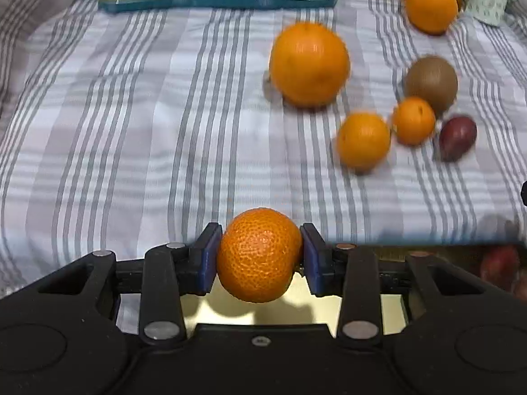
**If you listed the objects in the order a Hebrew reader scans a line, which comes last, the dark plum or the small mandarin @ 258,254? Format: JSON**
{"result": "the small mandarin"}

**To centre the dark plum in the photo, should the camera be panned left or right? Format: JSON**
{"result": "right"}

**With y measured upward from the image's bottom edge, is the y of the dark plum less than the y of the small mandarin @ 258,254? Format: JSON**
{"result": "no"}

**If a function returns true when its first argument is nearer the camera, does `check(the small mandarin @ 258,254, the plaid bedcloth)` return true? Format: JSON**
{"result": "yes"}

**Using column numbers that increase to the right, is the column of the small mandarin @ 258,254 the smaller number compared with the plaid bedcloth? Format: JSON**
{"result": "no"}

**Is the left half of the image free of the plaid bedcloth? Format: JSON**
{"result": "no"}

